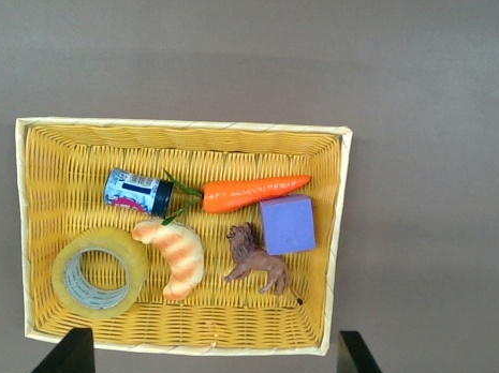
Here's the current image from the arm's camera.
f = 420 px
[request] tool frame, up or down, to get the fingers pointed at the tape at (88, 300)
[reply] Down
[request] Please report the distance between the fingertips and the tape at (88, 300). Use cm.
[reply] About 43.4 cm
